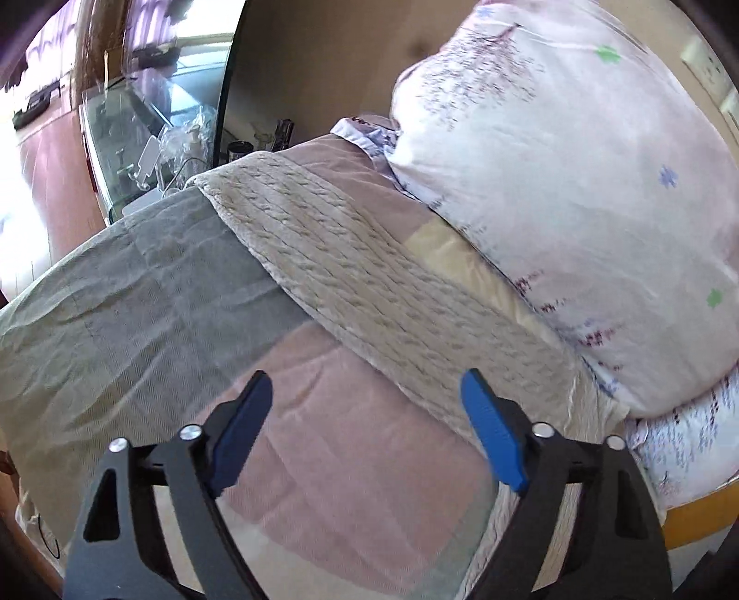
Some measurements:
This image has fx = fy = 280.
Distance from camera: which is greater, pixel (x=361, y=361) or pixel (x=389, y=478)?
A) pixel (x=361, y=361) B) pixel (x=389, y=478)
A

So how far away from us is pixel (x=599, y=297) in this picture?
A) 8 in B) 16 in C) 11 in D) 5 in
A

For the log: distance between pixel (x=360, y=204) and pixel (x=373, y=406)?
A) 11 in B) 4 in C) 20 in D) 6 in
D

Where along the depth axis is pixel (x=166, y=501), counting from the camera?
A) 3 in B) 1 in C) 2 in
A

Compare pixel (x=360, y=204) with pixel (x=133, y=294): which one is closer to the camera?
A) pixel (x=360, y=204) B) pixel (x=133, y=294)
B

What's the length of the vector from pixel (x=166, y=501) to pixel (x=133, y=294)?
A) 3 in B) 7 in C) 5 in
C

